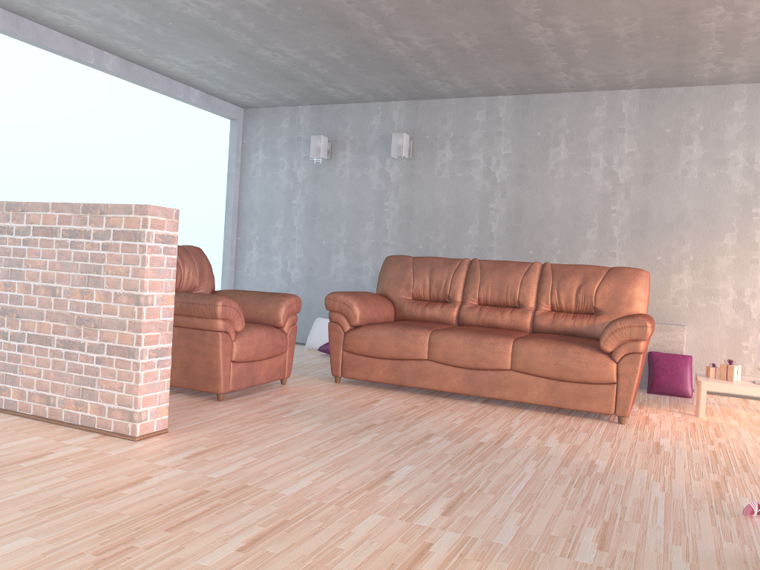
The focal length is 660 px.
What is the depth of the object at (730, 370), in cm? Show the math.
Edge pixels: (718, 370), (741, 370)
Actual size ≈ 15.4 cm
Apparent size = 741 − 718 = 23 px
Distance from the camera = focal length × actual size / apparent size = 660 × 15.4 / 23 = 441.9 cm
